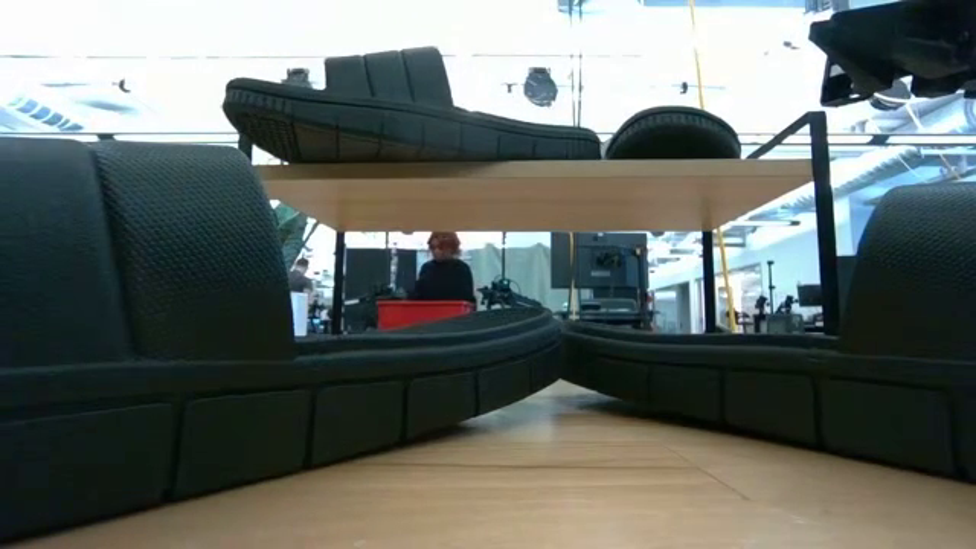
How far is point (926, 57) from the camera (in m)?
0.30
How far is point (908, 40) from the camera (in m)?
0.30
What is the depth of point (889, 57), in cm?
31.3
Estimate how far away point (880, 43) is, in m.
0.31
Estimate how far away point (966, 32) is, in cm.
29.2
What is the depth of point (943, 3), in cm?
29.8
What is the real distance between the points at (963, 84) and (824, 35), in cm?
9.8
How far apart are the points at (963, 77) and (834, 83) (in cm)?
9.9
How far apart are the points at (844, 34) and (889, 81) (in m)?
0.07
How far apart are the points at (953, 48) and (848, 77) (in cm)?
11.7
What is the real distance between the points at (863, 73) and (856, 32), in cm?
4.8
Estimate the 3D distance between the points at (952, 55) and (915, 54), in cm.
1.9
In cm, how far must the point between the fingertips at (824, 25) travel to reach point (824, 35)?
1.0
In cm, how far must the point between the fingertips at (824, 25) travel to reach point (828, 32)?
1.1
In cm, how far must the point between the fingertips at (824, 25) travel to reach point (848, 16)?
1.4
